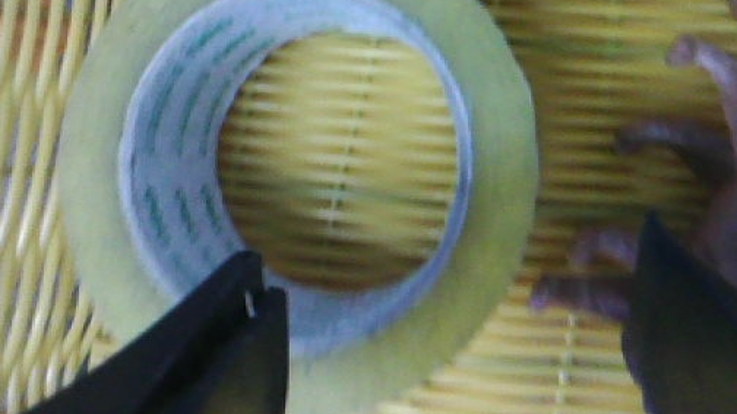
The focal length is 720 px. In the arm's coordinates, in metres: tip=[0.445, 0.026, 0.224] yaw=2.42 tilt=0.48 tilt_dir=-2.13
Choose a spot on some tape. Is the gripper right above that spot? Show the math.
Tape: at (167, 68)
Spot straight below the gripper: (472, 268)
Gap right in the image ≈ -0.071 m
Gap up in the image ≈ 0.047 m
Image right, in the arm's axes = (cos(yaw), sin(yaw)) = (cos(2.42), sin(2.42)) = (-0.751, 0.661)
Image up, in the arm's axes = (-sin(yaw), cos(yaw)) = (-0.661, -0.751)
Move = gap right · image right + gap up · image up = -0.071 · (-0.751, 0.661) + 0.047 · (-0.661, -0.751) = (0.022, -0.082) m
Goal = tip + move = (0.445, 0.026) + (0.022, -0.082) = (0.467, -0.056) m
Length of the move = √(0.022² + (-0.082)²) = 0.085 m
Lined up (within 0.02 m)? 0.085 ≥ 0.02, so no
